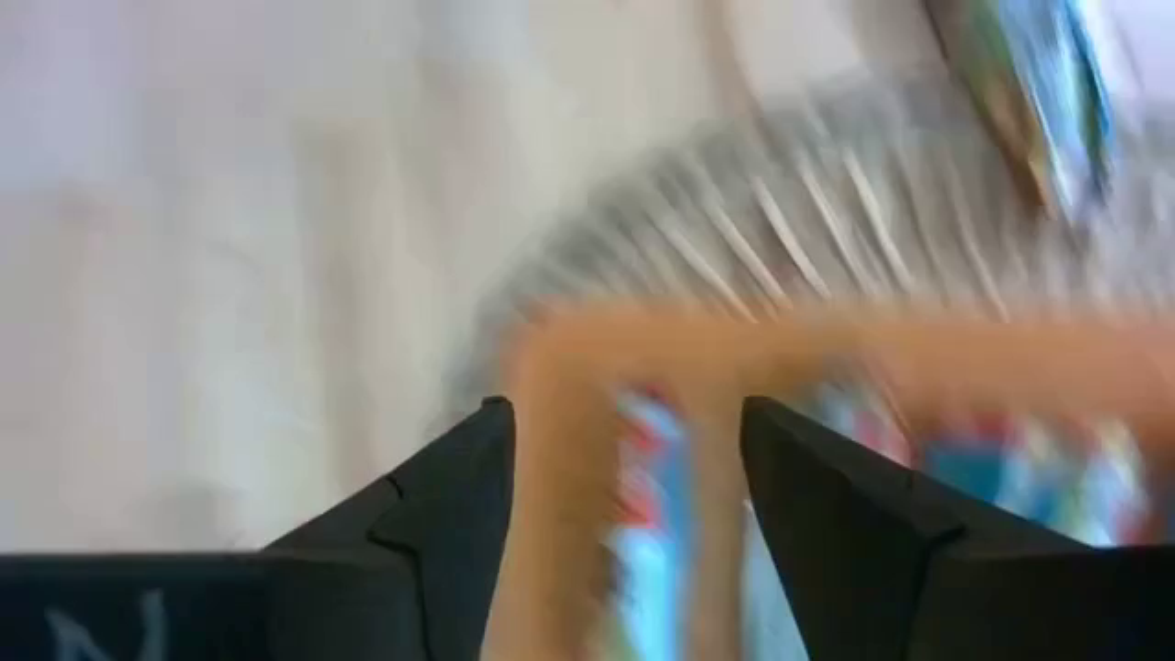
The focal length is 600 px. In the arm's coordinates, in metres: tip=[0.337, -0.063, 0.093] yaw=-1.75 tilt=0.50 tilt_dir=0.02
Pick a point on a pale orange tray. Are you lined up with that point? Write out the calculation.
Pale orange tray: pixel (1074, 366)
Where the gripper would land: (646, 416)
Error right in the image: about 0.136 m
Error up in the image: about 0.017 m
Image right, in the arm's axes = (cos(yaw), sin(yaw)) = (cos(-1.75), sin(-1.75)) = (-0.178, -0.984)
Image up, in the arm's axes = (-sin(yaw), cos(yaw)) = (0.984, -0.178)
Move = error right * image right + error up * image up = 0.136 * (-0.178, -0.984) + 0.017 * (0.984, -0.178) = (-0.007, -0.137) m
Goal = tip + move = (0.337, -0.063) + (-0.007, -0.137) = (0.330, -0.200) m
Length of the move = sqrt((-0.007)^2 + (-0.137)^2) = 0.137 m
Lined up (within 0.02 m)? 0.137 >= 0.02, so no
